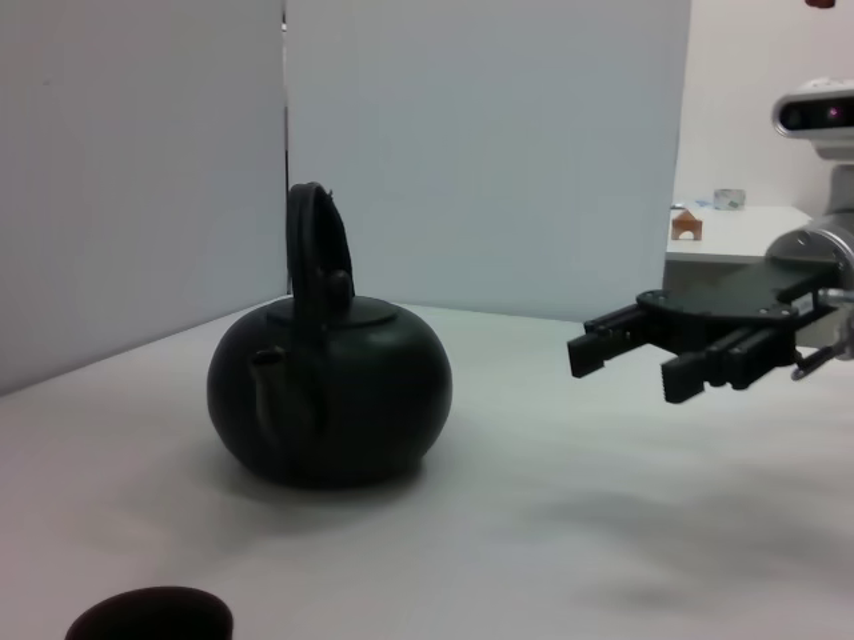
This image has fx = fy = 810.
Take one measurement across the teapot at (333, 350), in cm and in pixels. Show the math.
Real size ≈ 11.9 cm
Opposite edges: (250, 312), (450, 405)
Size in the image = √((450 - 250)² + (405 - 312)²) = 221 px
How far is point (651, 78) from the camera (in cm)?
74.1
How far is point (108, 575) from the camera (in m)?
0.345
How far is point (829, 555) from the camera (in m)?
0.369
